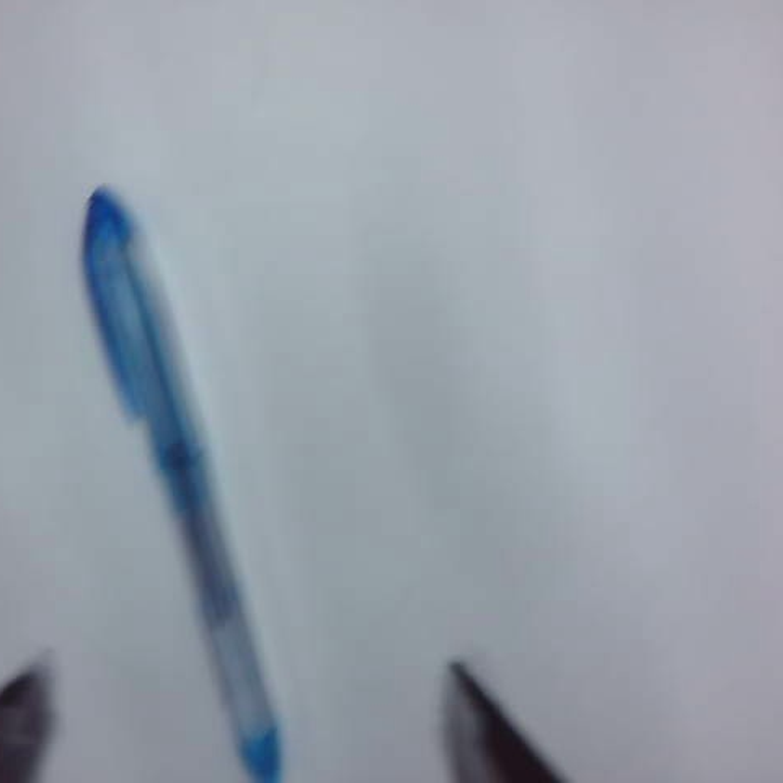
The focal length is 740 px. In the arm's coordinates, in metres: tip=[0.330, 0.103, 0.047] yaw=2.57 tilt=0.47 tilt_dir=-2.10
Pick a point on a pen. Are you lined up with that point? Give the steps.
Pen: pixel (173, 464)
Spot straight below the gripper: (276, 504)
Gap right in the image ≈ -0.025 m
Gap up in the image ≈ 0.010 m
Image right, in the arm's axes = (cos(yaw), sin(yaw)) = (cos(2.57), sin(2.57)) = (-0.841, 0.541)
Image up, in the arm's axes = (-sin(yaw), cos(yaw)) = (-0.541, -0.841)
Move = gap right × image right + gap up × image up = -0.025 × (-0.841, 0.541) + 0.010 × (-0.541, -0.841) = (0.016, -0.022) m
New position = tip + move = (0.330, 0.103) + (0.016, -0.022) = (0.346, 0.081) m
Length of the move = √(0.016² + (-0.022)²) = 0.027 m
Lined up (within 0.02 m)? 0.027 ≥ 0.02, so no
